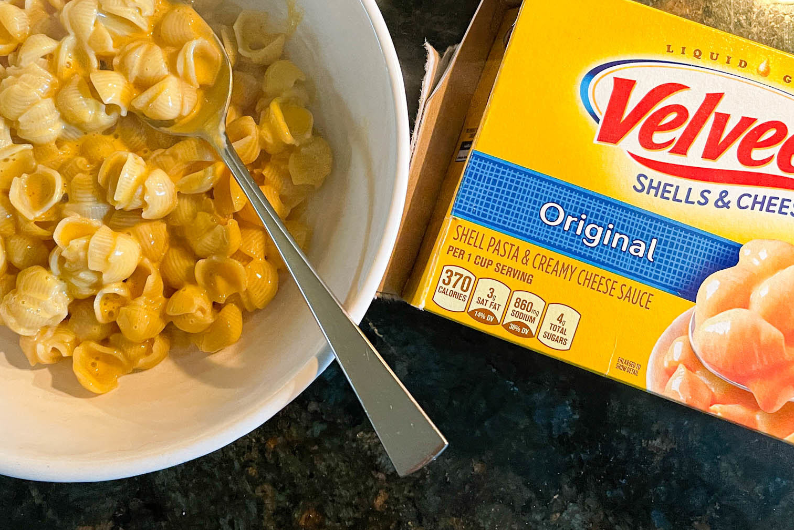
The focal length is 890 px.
foreground pick, the point at (456, 366) vs the metal spoon seen at (327, 312) = metal spoon seen at (327, 312)
the open box flap seen at (450, 93) depth value (inches) = 11.9
the pasta shell seen at (35, 302) to the open box flap seen at (450, 93) dist (inches) = 5.9
